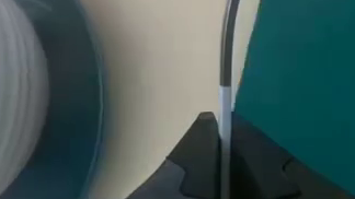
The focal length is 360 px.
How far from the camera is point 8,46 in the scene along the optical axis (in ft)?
0.536

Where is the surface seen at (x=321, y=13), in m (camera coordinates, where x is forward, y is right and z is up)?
(0.150, 0.063, 0.037)

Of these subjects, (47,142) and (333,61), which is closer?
(333,61)

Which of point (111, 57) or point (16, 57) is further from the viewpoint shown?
point (111, 57)

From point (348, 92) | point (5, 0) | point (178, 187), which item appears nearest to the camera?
point (178, 187)

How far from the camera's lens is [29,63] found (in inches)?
7.05

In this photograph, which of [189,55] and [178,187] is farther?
[189,55]

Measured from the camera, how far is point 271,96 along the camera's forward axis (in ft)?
0.510

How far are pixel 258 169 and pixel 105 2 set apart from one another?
17.0 centimetres

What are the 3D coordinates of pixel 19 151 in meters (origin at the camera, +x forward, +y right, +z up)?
(0.175, -0.076, -0.025)

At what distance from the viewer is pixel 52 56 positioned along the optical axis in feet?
0.687

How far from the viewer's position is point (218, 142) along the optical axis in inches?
3.30

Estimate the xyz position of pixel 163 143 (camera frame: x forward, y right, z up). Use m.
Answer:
(0.193, -0.007, -0.023)

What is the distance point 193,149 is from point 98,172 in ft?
0.461

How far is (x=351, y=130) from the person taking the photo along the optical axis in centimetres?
14.1

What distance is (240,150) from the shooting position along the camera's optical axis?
0.267 ft

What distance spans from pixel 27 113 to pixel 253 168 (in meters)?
0.137

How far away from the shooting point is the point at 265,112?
6.12 inches

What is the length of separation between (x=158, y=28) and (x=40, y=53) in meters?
0.066

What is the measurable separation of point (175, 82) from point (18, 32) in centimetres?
8.3

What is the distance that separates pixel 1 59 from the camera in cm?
15.7

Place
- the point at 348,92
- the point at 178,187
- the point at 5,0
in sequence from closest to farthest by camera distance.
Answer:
the point at 178,187, the point at 348,92, the point at 5,0

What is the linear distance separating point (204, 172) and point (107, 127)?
0.479 feet
